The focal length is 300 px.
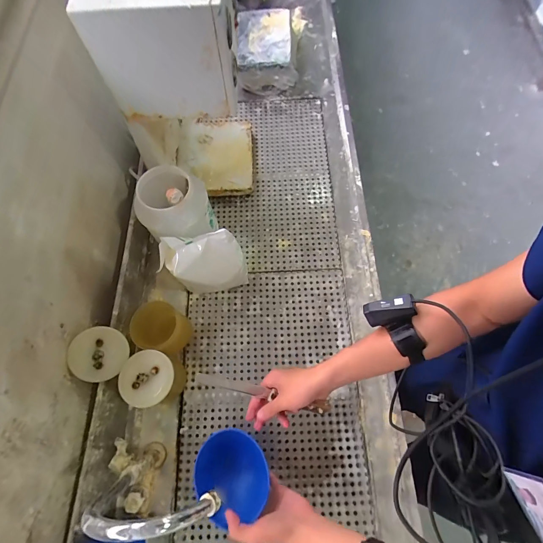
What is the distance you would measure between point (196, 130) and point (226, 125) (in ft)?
0.31

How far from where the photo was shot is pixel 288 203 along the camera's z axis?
0.86 metres

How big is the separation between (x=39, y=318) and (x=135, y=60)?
48.3 cm

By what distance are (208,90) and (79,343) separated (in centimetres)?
54.1

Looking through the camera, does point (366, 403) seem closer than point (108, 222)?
Yes

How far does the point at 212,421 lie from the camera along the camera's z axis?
2.140ft

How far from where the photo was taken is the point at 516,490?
327mm

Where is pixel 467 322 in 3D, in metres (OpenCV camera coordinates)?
(0.272, 0.070, 0.417)

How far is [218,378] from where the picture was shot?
68.6 cm

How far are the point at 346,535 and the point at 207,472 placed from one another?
229 mm

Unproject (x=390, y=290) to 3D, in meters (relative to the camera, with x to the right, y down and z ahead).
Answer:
(0.658, 0.104, 1.667)

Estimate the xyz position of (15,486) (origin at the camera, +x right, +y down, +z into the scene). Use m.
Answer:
(-0.376, 0.316, 0.443)

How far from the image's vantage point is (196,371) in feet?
2.27

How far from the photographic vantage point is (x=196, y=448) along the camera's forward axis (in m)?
0.64

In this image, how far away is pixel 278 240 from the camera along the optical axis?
0.81 m

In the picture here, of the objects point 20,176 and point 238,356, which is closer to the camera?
point 20,176

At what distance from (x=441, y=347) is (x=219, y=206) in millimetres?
657

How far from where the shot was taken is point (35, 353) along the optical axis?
0.49 metres

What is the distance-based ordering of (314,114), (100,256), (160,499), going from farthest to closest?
(314,114) → (100,256) → (160,499)

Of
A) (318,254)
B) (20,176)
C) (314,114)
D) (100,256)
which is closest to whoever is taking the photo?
(20,176)

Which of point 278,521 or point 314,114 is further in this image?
point 314,114

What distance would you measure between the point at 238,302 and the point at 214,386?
0.20m

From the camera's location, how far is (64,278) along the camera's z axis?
1.876 feet
